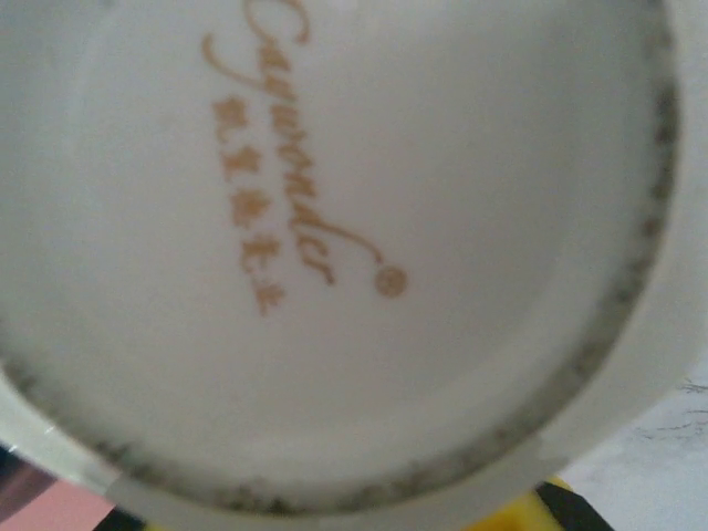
Q: Tell me the distance from the viewpoint to point (52, 493).
a. 11 inches
b. 20 inches
c. 6 inches
d. 39 inches
A: c
Q: Less than 3 inches from the camera: is that where point (679, 489) is?
a. No
b. Yes
A: a
Q: In this picture, how far from the camera is point (52, 502)?
a. 18 inches
b. 6 inches
c. 12 inches
d. 8 inches
A: b
Q: need distance point (676, 493) to point (52, 502)
a. 16 inches
b. 63 inches
c. 32 inches
d. 8 inches
A: d
